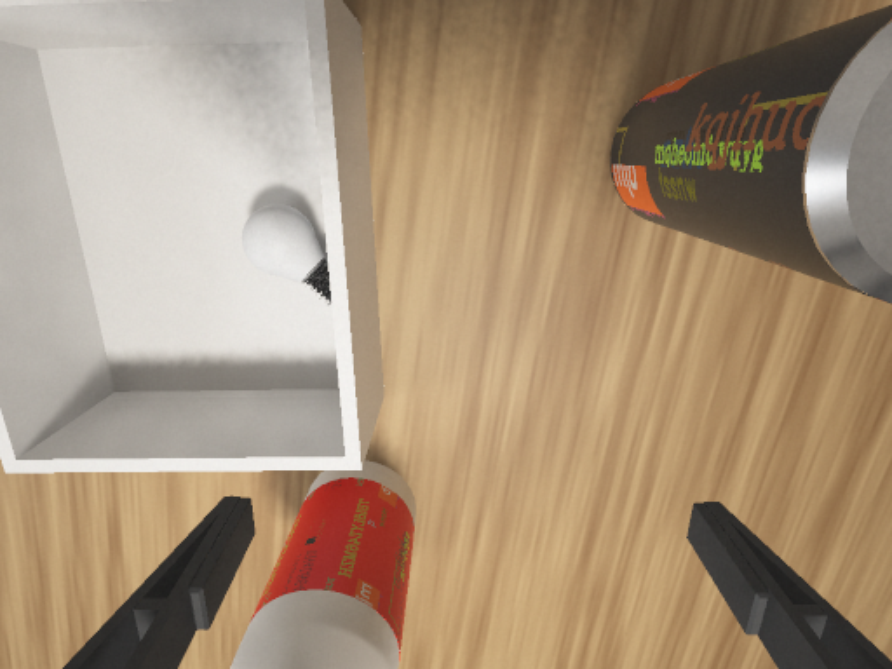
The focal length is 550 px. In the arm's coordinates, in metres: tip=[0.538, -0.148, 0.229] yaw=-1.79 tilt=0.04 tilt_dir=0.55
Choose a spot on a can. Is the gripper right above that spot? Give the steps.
Can: pixel (776, 155)
Spot straight below the gripper: (464, 312)
Gap right in the picture ≈ 0.054 m
Gap up in the picture ≈ 0.065 m
Picture right, in the arm's axes = (cos(yaw), sin(yaw)) = (cos(-1.79), sin(-1.79)) = (-0.217, -0.976)
Picture up, in the arm's axes = (-sin(yaw), cos(yaw)) = (0.976, -0.217)
Move = gap right * picture right + gap up * picture up = 0.054 * (-0.217, -0.976) + 0.065 * (0.976, -0.217) = (0.052, -0.067) m
Target = tip + move = (0.538, -0.148) + (0.052, -0.067) = (0.590, -0.215) m
Distance to move = sqrt(0.052^2 + (-0.067)^2) = 0.085 m
Lined up (within 0.02 m)? 0.085 >= 0.02, so no
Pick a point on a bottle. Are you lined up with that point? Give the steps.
Bottle: pixel (338, 579)
Spot straight below the gripper: (464, 312)
Gap right in the picture ≈ -0.042 m
Gap up in the picture ≈ -0.075 m
Picture right, in the arm's axes = (cos(yaw), sin(yaw)) = (cos(-1.79), sin(-1.79)) = (-0.217, -0.976)
Picture up, in the arm's axes = (-sin(yaw), cos(yaw)) = (0.976, -0.217)
Move = gap right * picture right + gap up * picture up = -0.042 * (-0.217, -0.976) + (-0.075) * (0.976, -0.217) = (-0.064, 0.057) m
Target = tip + move = (0.538, -0.148) + (-0.064, 0.057) = (0.474, -0.091) m
Distance to move = sqrt((-0.064)^2 + 0.057^2) = 0.086 m
Lined up (within 0.02 m)? 0.086 >= 0.02, so no
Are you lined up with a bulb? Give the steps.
Bulb: pixel (286, 248)
Spot straight below the gripper: (464, 312)
Gap right in the picture ≈ -0.066 m
Gap up in the picture ≈ 0.031 m
Picture right, in the arm's axes = (cos(yaw), sin(yaw)) = (cos(-1.79), sin(-1.79)) = (-0.217, -0.976)
Picture up, in the arm's axes = (-sin(yaw), cos(yaw)) = (0.976, -0.217)
Move = gap right * picture right + gap up * picture up = -0.066 * (-0.217, -0.976) + 0.031 * (0.976, -0.217) = (0.045, 0.058) m
Target = tip + move = (0.538, -0.148) + (0.045, 0.058) = (0.583, -0.090) m
Distance to move = sqrt(0.045^2 + 0.058^2) = 0.073 m
Lined up (within 0.02 m)? 0.073 >= 0.02, so no
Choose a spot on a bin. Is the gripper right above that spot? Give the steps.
Bin: pixel (155, 237)
Spot straight below the gripper: (464, 312)
Gap right in the picture ≈ -0.129 m
Gap up in the picture ≈ 0.030 m
Picture right, in the arm's axes = (cos(yaw), sin(yaw)) = (cos(-1.79), sin(-1.79)) = (-0.217, -0.976)
Picture up, in the arm's axes = (-sin(yaw), cos(yaw)) = (0.976, -0.217)
Move = gap right * picture right + gap up * picture up = -0.129 * (-0.217, -0.976) + 0.030 * (0.976, -0.217) = (0.057, 0.119) m
Target = tip + move = (0.538, -0.148) + (0.057, 0.119) = (0.595, -0.029) m
Distance to move = sqrt(0.057^2 + 0.119^2) = 0.132 m
Lined up (within 0.02 m)? 0.132 >= 0.02, so no
